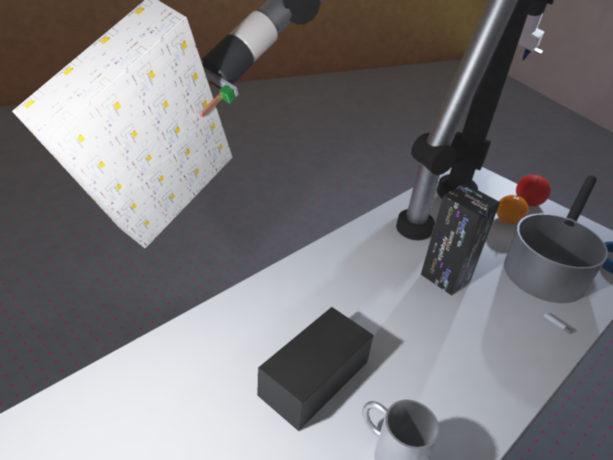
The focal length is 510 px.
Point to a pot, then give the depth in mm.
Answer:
(559, 248), 1109 mm

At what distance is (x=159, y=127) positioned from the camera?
0.668 metres

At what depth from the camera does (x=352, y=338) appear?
804 mm

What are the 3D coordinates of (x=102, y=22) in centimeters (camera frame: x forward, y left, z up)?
(313.6, 124.9, 126.8)

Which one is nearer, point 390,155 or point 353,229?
point 353,229

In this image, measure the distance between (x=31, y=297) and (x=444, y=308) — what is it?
166.3 centimetres

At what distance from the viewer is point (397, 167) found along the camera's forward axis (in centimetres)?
295.3

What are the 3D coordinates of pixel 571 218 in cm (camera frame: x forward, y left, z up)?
(107.3, -55.4, 2.5)

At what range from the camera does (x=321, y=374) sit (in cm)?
74.7

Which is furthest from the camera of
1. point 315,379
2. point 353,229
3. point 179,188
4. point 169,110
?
point 353,229

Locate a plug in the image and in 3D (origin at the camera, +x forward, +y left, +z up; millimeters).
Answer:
(558, 323), at (952, -467, -173)

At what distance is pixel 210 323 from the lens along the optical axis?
2.948 ft

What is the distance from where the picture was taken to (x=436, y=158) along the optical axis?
997 mm

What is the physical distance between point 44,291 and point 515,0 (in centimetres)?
188.9

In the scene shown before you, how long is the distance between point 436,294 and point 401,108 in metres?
2.808

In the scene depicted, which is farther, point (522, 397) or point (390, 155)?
point (390, 155)

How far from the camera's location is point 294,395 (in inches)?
28.20

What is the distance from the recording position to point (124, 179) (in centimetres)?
66.9

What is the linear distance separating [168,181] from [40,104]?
0.228m
